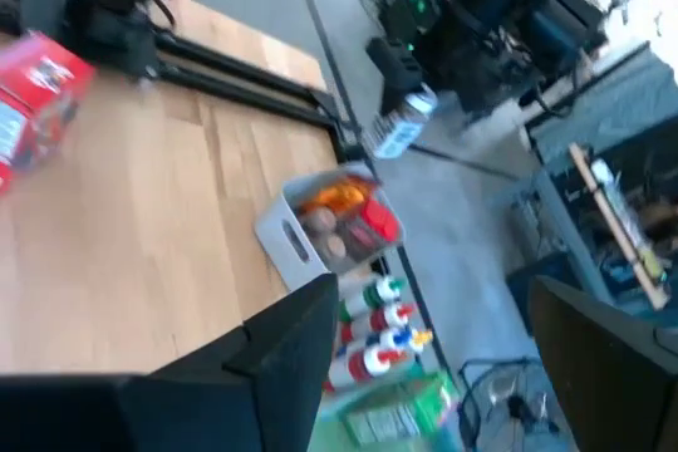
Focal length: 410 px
Operator: For a student exercise: find the displacement, in the gripper frame, from the fingertips to the red box near (x=45, y=75).
Robot: 10.7 inches left, 2.1 inches up and 8.7 inches forward in the gripper frame.
